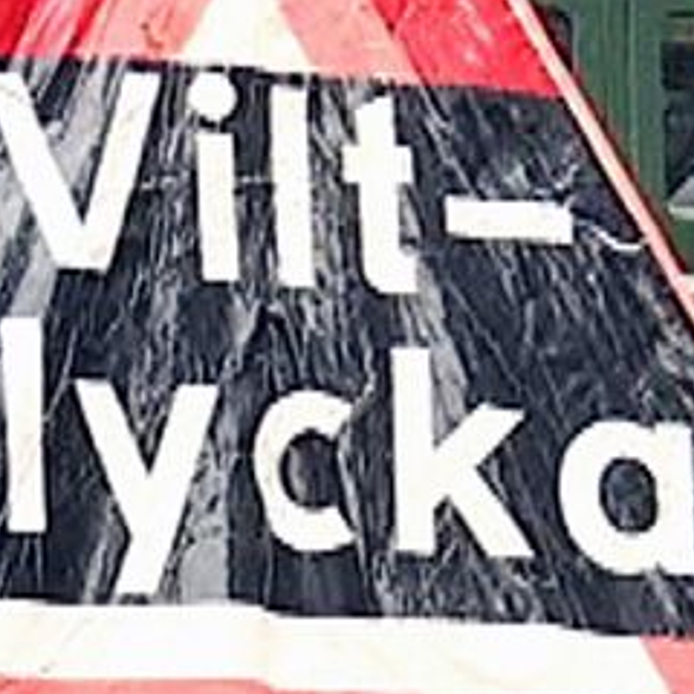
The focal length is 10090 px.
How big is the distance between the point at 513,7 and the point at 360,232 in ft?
0.98

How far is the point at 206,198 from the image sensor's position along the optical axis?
30.5 feet

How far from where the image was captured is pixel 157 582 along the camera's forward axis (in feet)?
29.8

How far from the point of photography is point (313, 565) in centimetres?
915

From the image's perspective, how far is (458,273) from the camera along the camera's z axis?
30.5ft

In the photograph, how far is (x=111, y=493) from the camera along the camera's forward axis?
910 cm

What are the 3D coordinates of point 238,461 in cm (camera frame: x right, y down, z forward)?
(-10, 10, 918)

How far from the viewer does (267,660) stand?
910cm

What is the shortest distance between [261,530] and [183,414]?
13 centimetres

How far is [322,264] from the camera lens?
30.5 ft

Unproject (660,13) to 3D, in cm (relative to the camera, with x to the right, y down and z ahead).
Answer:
(75, -80, 2412)

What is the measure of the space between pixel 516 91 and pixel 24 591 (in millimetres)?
727

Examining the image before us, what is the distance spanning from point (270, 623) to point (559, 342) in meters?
0.39

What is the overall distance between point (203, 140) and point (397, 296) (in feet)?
0.75

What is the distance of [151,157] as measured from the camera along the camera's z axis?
924cm

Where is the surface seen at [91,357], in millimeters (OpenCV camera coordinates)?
(-231, 9, 9115)

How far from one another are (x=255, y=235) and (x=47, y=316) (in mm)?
278

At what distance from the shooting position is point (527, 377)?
9.23 meters
